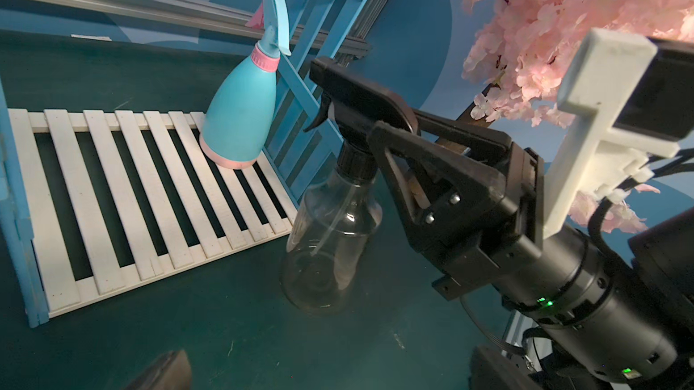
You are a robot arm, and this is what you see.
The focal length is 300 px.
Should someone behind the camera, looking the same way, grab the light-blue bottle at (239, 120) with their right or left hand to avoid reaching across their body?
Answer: left
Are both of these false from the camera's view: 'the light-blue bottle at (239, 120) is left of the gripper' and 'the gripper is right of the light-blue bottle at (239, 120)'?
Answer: no
